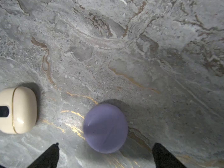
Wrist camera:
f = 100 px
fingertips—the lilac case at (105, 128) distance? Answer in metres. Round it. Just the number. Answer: 0.02
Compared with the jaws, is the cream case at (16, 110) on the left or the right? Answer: left
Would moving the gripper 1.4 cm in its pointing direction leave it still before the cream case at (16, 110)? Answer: yep
